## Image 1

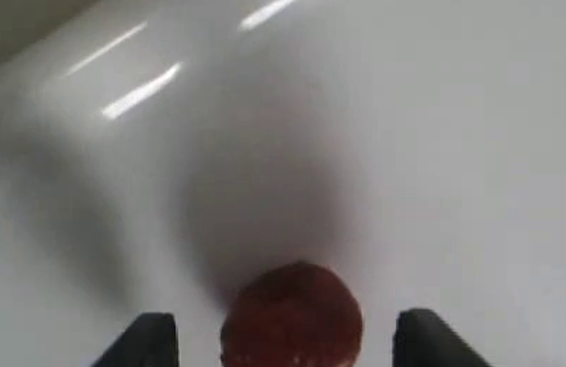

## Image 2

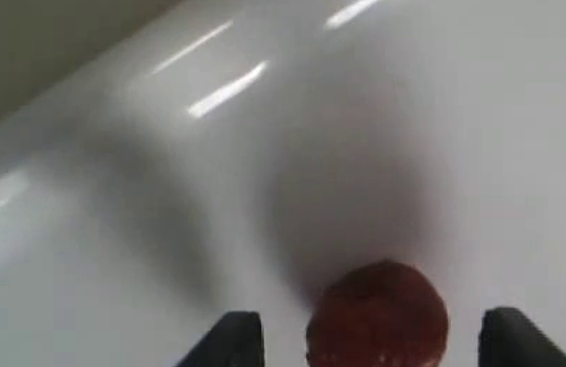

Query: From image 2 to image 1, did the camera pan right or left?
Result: right
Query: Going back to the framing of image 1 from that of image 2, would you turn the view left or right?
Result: right
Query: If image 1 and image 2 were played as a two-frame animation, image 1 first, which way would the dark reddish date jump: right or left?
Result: right
